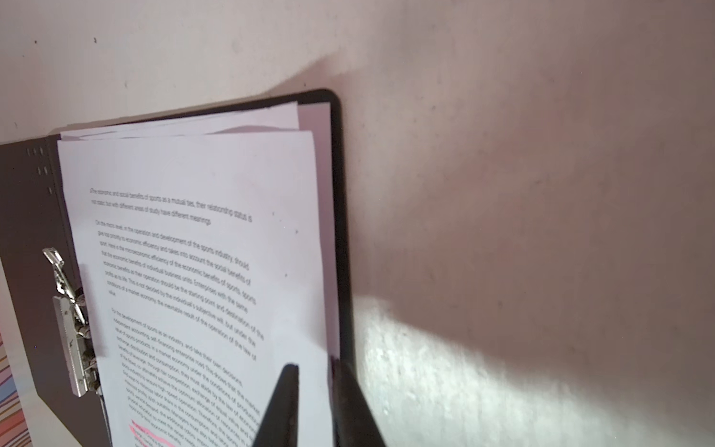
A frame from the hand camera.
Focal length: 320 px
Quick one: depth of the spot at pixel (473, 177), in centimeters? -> roughly 9 cm
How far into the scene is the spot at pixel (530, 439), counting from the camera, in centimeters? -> roughly 10 cm
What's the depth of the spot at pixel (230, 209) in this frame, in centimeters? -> roughly 13 cm
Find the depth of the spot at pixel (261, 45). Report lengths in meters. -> roughly 0.10 m
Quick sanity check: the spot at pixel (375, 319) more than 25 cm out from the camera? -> no
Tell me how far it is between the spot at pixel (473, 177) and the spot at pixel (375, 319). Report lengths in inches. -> roughly 2 in
